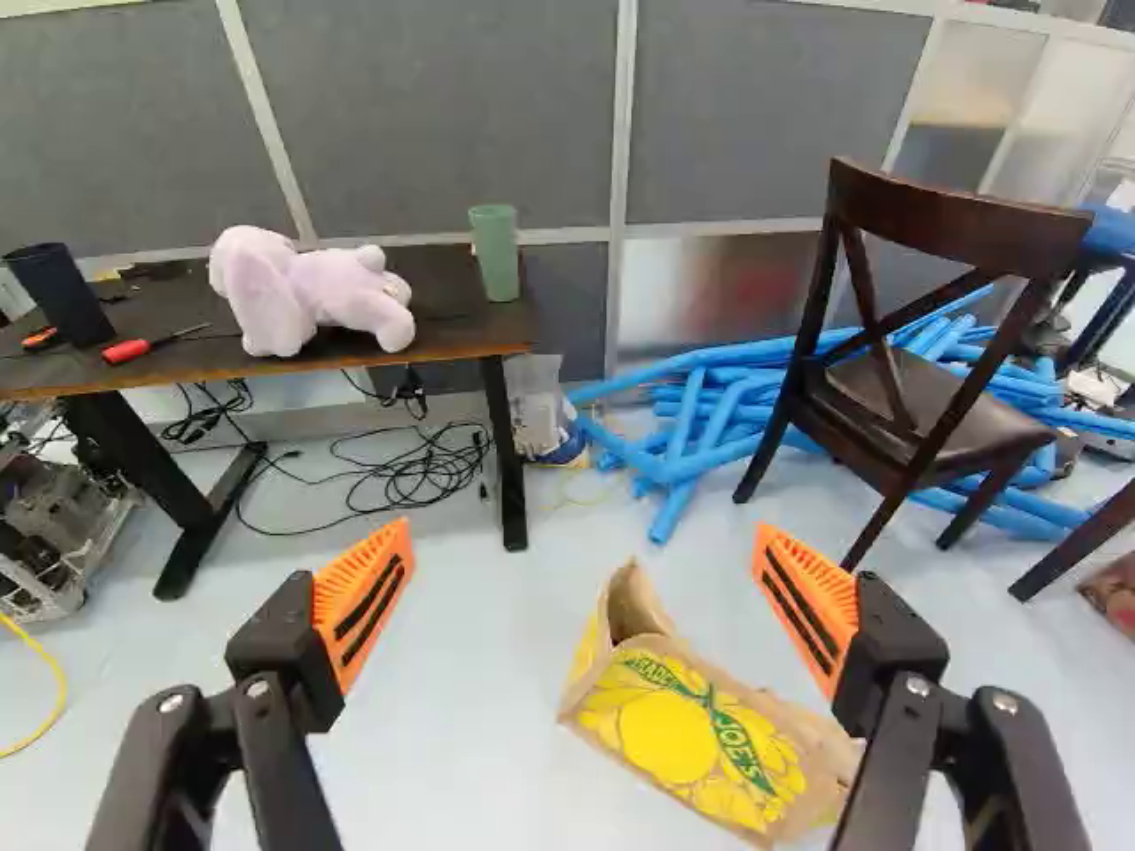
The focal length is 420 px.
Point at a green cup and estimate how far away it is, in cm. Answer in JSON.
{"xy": [497, 252], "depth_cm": 82.3}
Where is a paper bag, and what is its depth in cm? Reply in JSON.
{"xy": [688, 733], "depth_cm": 73.4}
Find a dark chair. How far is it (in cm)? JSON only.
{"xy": [896, 383], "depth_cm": 76.1}
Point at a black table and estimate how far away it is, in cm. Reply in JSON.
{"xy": [453, 318], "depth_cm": 83.2}
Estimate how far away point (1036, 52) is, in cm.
106.9
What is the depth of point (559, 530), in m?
1.243
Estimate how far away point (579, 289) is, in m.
1.371
